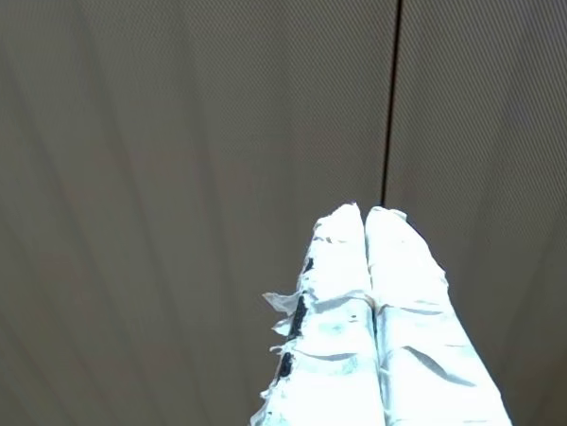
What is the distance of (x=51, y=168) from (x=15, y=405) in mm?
335

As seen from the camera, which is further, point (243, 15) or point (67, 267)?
point (67, 267)

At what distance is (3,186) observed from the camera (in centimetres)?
37.4

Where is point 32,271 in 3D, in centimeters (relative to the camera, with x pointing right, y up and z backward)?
(-17.2, -4.1, -43.1)

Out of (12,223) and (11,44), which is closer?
(11,44)

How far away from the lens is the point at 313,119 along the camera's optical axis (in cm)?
31.5

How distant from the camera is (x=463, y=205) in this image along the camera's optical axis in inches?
13.65

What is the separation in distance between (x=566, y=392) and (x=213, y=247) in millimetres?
317

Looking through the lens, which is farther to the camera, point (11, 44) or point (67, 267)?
point (67, 267)

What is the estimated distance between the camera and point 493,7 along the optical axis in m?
0.27

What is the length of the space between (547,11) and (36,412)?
0.56 metres

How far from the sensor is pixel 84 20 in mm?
291

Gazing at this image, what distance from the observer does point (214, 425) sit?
57.6 cm

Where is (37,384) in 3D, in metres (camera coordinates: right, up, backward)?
(-0.220, -0.154, -0.551)

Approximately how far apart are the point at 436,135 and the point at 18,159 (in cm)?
23.0

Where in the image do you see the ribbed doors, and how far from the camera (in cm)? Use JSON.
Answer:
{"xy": [558, 204], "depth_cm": 33.9}

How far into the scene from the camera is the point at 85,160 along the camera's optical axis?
35.1cm

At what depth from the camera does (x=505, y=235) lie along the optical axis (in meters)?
0.36
